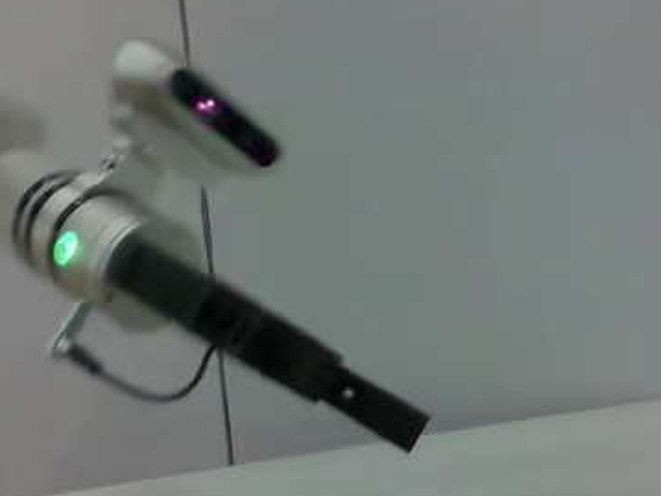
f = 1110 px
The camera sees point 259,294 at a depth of 893 mm.
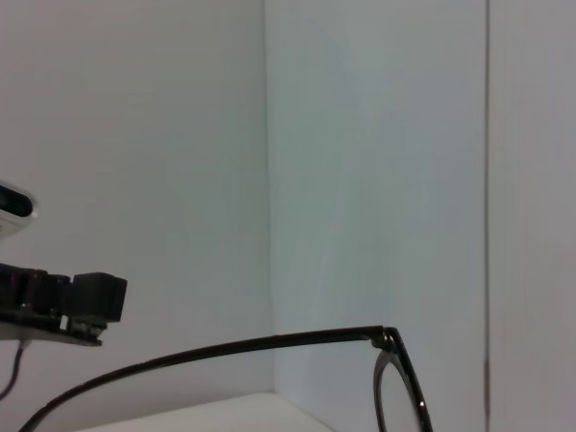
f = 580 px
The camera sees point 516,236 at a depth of 492 mm.
